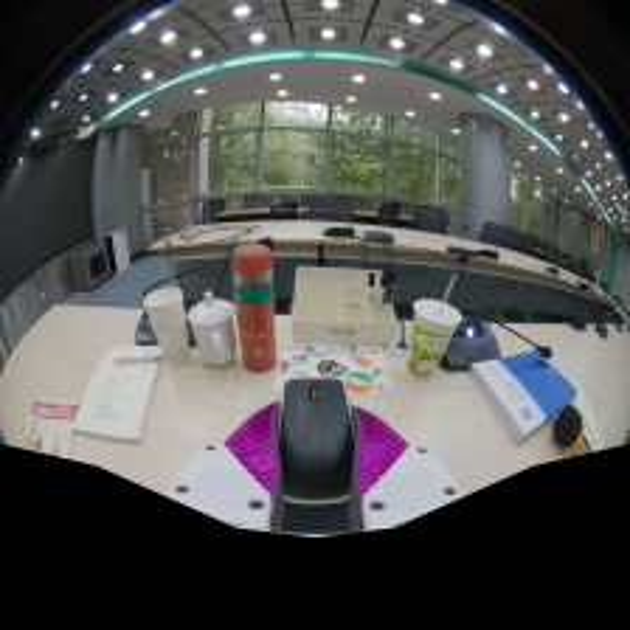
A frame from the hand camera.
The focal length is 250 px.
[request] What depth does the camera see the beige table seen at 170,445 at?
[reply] 27.7 centimeters
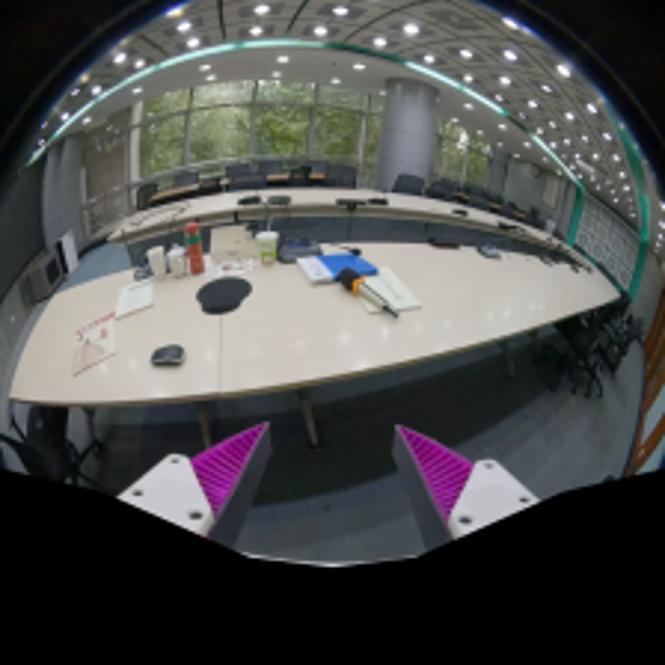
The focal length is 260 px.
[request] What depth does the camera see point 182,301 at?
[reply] 82.6 centimeters
